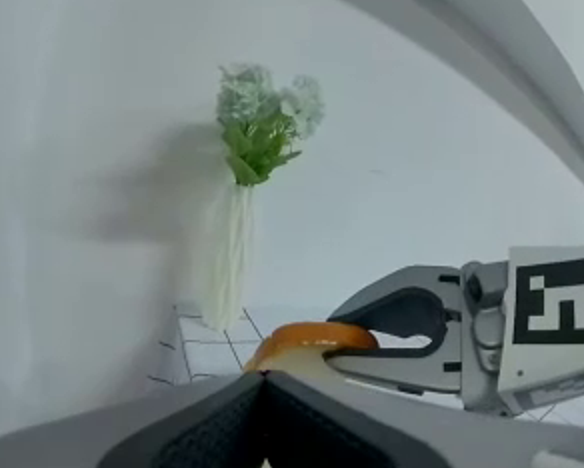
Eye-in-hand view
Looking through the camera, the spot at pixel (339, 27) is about 472 millimetres away.
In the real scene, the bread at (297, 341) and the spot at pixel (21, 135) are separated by 431 millimetres, point to point.
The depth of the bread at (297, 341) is 227 millimetres.
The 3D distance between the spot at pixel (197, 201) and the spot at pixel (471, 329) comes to 387 millimetres.
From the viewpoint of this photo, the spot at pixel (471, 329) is 185 millimetres away.
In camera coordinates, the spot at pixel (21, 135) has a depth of 304 millimetres.
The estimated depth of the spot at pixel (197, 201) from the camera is 443 millimetres.
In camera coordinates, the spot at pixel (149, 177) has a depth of 403 millimetres.
